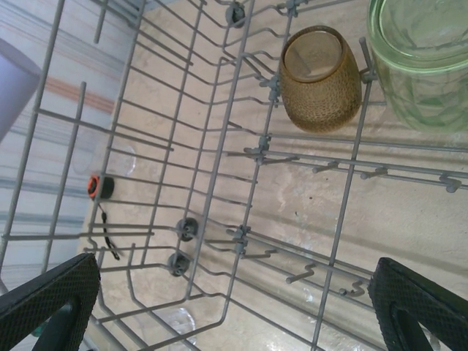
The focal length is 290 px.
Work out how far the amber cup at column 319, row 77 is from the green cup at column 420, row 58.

About 9.1 cm.

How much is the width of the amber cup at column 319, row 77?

About 6.4 cm.

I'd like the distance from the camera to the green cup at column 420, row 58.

About 13.0 cm.

